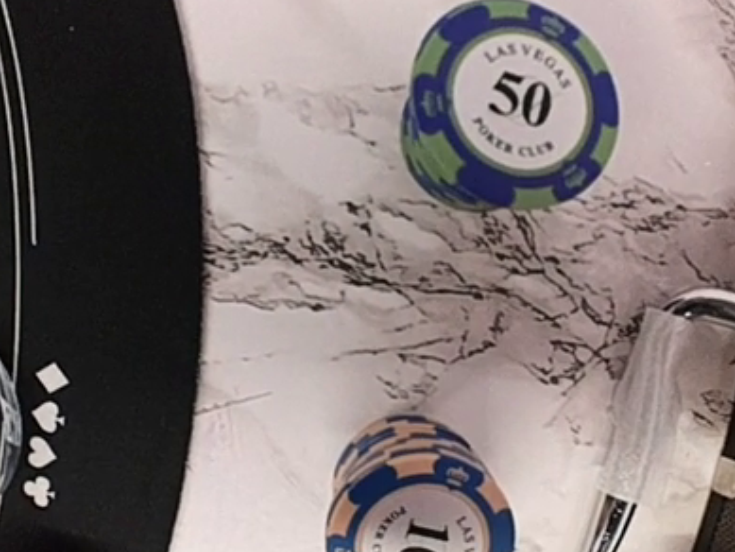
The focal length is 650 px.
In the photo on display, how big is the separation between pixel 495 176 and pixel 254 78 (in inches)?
3.15

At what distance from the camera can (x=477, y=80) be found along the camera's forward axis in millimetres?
112

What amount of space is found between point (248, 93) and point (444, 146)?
0.07 meters

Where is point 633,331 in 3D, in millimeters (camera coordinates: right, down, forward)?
(75, 15, 172)

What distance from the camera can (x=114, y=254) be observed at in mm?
158

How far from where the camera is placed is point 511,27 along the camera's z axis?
112 millimetres

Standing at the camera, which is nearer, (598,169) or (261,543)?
(598,169)

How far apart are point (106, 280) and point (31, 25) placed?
0.247 ft

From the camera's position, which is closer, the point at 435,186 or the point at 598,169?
the point at 598,169

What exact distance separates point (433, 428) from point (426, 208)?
0.182 ft

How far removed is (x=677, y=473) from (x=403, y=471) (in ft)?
0.33

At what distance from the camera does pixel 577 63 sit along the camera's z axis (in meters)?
0.11

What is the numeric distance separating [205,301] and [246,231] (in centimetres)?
2.1

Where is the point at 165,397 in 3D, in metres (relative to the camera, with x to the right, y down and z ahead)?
(-0.052, 0.031, 0.159)

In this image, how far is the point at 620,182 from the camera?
6.74 inches

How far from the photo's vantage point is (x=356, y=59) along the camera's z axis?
165 mm

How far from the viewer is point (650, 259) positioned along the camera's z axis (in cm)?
17.2

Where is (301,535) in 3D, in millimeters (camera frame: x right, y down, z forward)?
(-18, 69, 165)

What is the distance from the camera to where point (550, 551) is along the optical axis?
17.0 centimetres

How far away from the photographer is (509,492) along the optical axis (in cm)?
16.9
